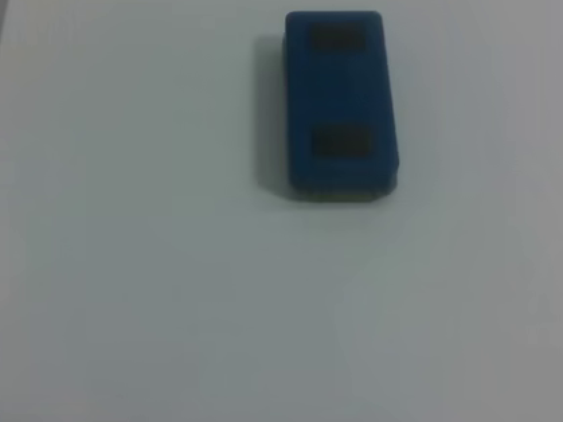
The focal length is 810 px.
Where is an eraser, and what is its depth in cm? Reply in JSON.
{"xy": [339, 105], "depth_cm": 41.6}
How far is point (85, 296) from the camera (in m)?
0.384
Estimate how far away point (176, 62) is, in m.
0.449
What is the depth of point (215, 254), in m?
0.395
